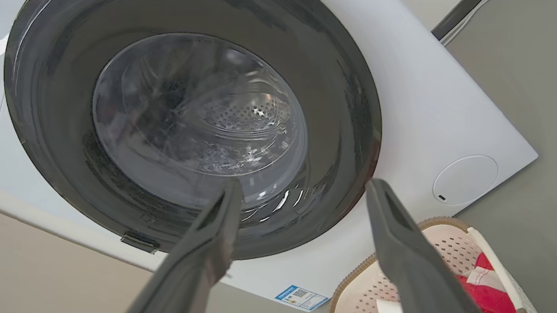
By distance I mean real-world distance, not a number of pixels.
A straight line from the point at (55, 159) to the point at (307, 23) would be 397 mm long.
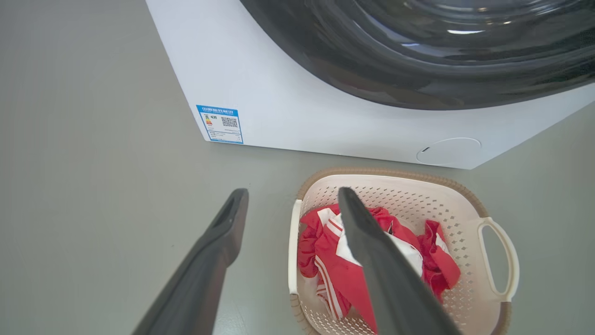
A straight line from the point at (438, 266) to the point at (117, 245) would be 540 mm long.
